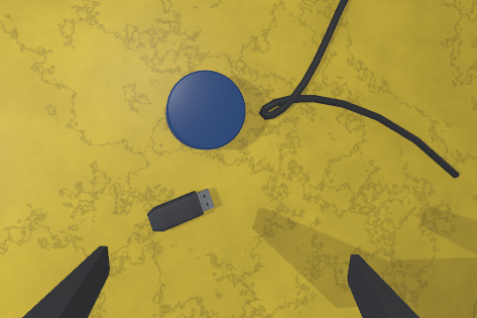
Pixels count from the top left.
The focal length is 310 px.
### Is the plug leftwards compared to the claw?
yes

### Is the cylinder leftwards compared to the claw?
yes

### Is pixel (321,59) leftwards compared to the claw?
no

### Is pixel (432,230) leftwards compared to the claw?
no

### Is pixel (142,124) leftwards compared to the claw?
yes

### how much further does the gripper need to advance to be level with the plug
In millimetres, please.
Still 80 mm.

